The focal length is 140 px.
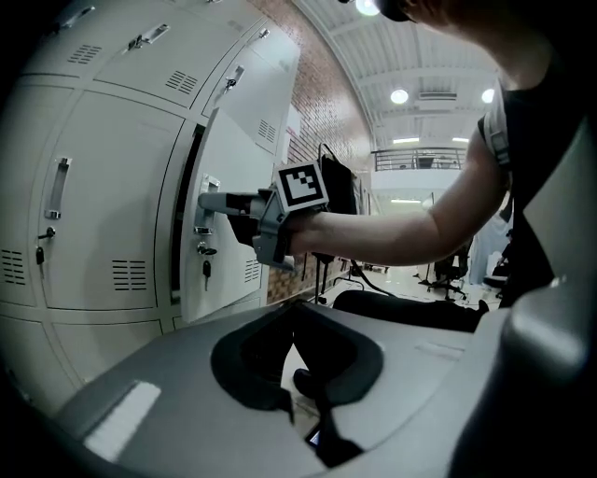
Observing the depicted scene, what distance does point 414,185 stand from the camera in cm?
330.0

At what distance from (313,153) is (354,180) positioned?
2.099 ft

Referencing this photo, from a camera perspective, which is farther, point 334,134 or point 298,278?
point 334,134

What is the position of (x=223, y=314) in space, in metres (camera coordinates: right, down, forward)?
(-0.208, 0.211, 0.332)

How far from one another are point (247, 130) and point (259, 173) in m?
0.144

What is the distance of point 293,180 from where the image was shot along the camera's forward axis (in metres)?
0.186

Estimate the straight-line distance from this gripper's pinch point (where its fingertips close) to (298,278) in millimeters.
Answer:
1416

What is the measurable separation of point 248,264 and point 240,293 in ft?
0.280

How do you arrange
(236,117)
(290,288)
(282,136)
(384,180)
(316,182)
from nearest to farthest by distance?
1. (316,182)
2. (236,117)
3. (282,136)
4. (290,288)
5. (384,180)

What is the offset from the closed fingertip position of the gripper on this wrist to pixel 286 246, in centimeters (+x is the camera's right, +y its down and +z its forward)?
(-2.7, -3.9, 10.5)

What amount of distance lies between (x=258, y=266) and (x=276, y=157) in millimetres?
379

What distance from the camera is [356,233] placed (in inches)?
7.73

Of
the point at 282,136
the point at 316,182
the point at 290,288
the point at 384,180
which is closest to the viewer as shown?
the point at 316,182

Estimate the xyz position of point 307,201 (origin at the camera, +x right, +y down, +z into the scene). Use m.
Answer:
(0.011, -0.051, 0.192)

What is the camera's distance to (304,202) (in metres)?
0.191

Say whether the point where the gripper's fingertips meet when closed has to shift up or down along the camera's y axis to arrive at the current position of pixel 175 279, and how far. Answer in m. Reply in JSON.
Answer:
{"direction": "down", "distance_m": 0.041}

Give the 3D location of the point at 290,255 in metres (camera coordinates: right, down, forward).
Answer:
(-0.014, 0.029, 0.223)

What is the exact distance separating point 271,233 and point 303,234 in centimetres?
4.7

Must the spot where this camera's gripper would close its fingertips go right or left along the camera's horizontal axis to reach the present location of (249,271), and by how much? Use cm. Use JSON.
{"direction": "left", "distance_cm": 15.4}

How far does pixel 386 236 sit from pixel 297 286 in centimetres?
139.3

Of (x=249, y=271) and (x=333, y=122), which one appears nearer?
(x=249, y=271)

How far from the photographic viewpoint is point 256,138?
0.384 metres

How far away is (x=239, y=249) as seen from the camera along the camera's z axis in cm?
35.2

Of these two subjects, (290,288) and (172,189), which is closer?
(172,189)

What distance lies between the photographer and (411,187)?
3.348 m

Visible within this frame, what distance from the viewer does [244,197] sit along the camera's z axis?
19.2 centimetres

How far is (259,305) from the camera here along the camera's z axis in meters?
0.436
